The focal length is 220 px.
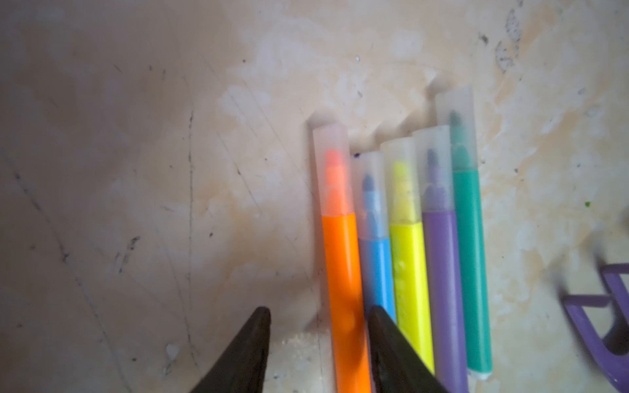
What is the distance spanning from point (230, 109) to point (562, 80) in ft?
0.578

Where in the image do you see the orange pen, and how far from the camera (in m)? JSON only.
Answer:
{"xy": [341, 272], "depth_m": 0.094}

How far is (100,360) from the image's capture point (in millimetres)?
93

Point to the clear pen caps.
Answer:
[332, 169]

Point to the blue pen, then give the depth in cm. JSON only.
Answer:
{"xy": [377, 265], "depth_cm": 9.6}

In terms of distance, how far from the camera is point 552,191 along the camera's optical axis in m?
0.124

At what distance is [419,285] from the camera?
0.099 metres

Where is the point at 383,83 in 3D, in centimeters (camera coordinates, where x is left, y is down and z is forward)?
(-3.1, -5.0, 10.6)

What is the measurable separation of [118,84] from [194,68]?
0.030 m

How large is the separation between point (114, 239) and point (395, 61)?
0.477ft

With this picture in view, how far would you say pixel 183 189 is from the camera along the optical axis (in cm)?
9.4

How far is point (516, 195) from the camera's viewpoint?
121mm

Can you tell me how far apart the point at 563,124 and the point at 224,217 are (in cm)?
18.6

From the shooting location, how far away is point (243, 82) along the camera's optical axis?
9.6cm

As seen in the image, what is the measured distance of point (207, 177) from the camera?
3.76 inches

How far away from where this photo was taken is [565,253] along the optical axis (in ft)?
0.420

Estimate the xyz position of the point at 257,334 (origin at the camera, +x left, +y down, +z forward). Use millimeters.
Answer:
(21, 46, 78)
